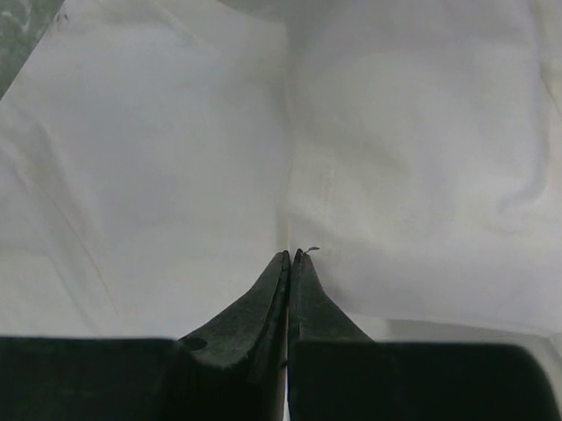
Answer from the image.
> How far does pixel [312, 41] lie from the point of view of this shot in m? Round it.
0.20
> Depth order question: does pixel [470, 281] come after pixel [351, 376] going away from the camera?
yep
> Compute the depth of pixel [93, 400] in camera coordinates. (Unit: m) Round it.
0.03
